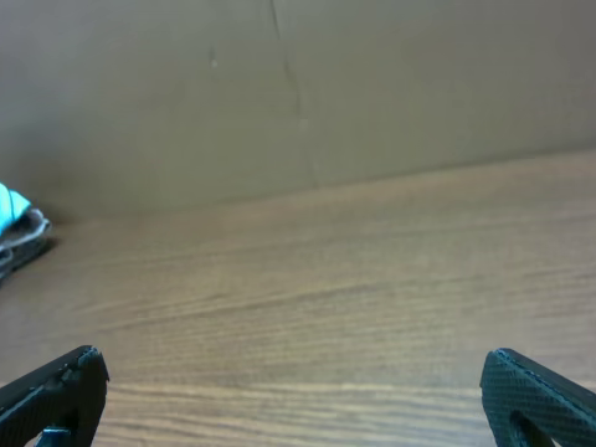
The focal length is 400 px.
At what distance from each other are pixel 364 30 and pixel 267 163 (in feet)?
0.774

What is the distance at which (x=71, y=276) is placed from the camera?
580 millimetres

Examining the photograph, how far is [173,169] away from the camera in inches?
26.29

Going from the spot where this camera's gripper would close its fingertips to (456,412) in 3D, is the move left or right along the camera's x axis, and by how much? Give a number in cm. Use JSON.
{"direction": "right", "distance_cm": 10.5}

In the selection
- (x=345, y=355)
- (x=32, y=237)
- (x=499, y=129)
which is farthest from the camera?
(x=32, y=237)

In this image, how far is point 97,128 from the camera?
2.120 feet

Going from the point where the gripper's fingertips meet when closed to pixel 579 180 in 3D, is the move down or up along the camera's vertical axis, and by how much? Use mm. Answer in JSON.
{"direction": "up", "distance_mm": 85}

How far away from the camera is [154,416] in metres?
0.320

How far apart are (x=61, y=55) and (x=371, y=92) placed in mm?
460

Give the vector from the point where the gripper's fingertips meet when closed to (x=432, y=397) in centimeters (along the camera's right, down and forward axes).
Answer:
(9.4, 8.6, 18.3)

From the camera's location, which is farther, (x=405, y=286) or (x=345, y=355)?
(x=405, y=286)

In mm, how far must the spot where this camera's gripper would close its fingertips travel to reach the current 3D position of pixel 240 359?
278

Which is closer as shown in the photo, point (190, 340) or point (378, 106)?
point (190, 340)

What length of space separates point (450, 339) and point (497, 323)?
0.134 ft

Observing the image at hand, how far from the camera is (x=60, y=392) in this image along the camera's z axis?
7.7 cm

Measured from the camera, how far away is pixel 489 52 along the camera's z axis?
1.659 ft

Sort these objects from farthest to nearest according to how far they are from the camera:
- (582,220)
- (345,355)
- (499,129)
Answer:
(499,129), (582,220), (345,355)

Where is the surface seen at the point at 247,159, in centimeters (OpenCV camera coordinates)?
(-8.0, -10.1, 63.6)

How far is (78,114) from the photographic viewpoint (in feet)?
2.095

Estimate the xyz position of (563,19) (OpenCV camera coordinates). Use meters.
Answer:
(0.315, -0.243, 0.476)

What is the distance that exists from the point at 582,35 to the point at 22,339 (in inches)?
29.86

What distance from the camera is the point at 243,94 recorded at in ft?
1.903

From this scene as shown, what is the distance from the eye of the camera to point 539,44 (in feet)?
1.619

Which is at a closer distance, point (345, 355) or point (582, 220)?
point (345, 355)

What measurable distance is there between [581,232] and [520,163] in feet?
0.604

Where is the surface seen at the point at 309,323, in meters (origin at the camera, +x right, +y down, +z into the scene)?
(0.011, 0.093, 0.374)

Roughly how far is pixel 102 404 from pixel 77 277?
553mm
